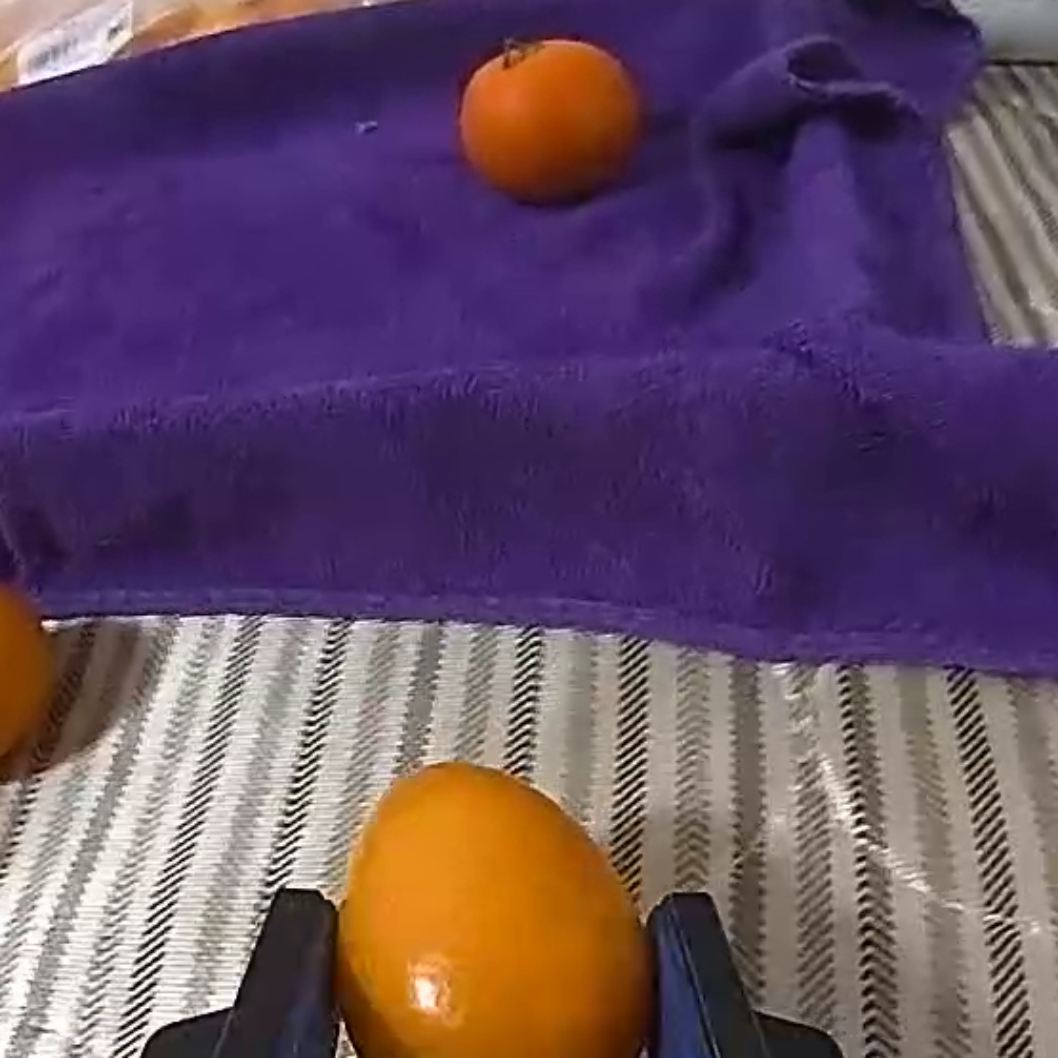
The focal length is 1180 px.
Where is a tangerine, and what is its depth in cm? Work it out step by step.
Position in the image: (494, 959)
Edge pixels: (338, 954), (647, 954)
Size in the image = 647 - 338 = 309 px
True size ~ 2.9 cm
Depth = focal length * true size / size in the image = 1180 * 2.9 / 309 = 11.1 cm
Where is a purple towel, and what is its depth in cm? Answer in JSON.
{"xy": [220, 340], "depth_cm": 25.0}
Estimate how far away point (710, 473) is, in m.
0.16
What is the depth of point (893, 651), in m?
0.16
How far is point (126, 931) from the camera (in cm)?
15.4
